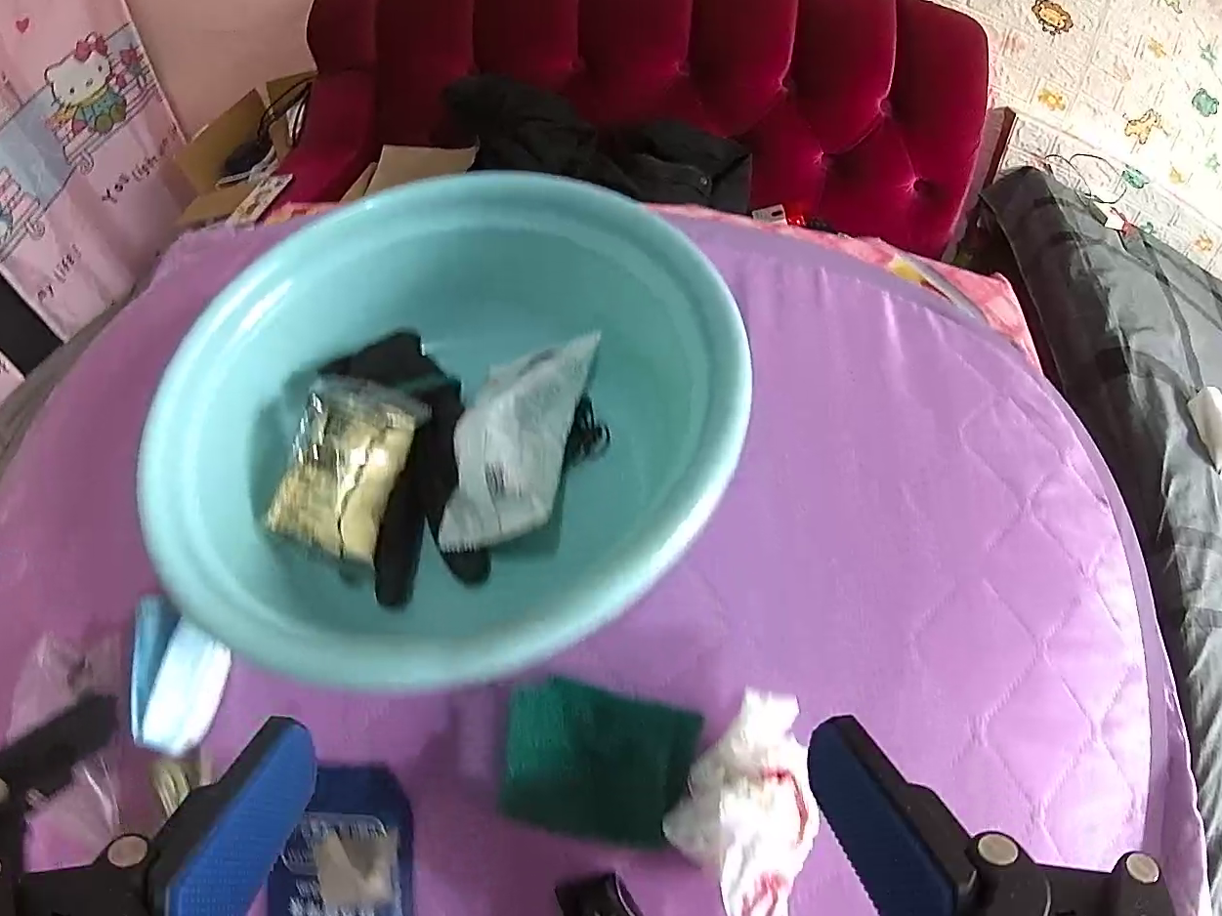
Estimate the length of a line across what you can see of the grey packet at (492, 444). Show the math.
True size ≈ 5.2 cm
Edges: (453, 437), (566, 458)
Size in pixels = √((566 - 453)² + (458 - 437)²) = 115 px
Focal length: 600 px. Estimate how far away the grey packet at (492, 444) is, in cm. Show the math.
Depth = focal length · true size / size in pixels = 600 · 5.2 / 115 = 27.1 cm
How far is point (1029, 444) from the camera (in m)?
0.285
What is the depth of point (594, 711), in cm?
25.0
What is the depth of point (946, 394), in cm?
30.7
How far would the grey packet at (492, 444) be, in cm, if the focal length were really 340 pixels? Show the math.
Depth = focal length · true size / size in pixels = 340 · 5.2 / 115 = 15.4 cm
